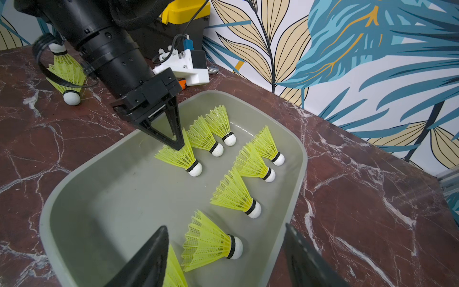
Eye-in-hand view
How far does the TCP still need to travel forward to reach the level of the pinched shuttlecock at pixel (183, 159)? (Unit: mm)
170 millimeters.

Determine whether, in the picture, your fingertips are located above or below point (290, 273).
Above.

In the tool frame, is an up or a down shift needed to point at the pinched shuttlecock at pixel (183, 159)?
Down.

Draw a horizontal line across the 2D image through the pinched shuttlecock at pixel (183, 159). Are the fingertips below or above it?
Below.

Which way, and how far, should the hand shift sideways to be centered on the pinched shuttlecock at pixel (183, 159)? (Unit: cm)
Left: 7.4 centimeters.

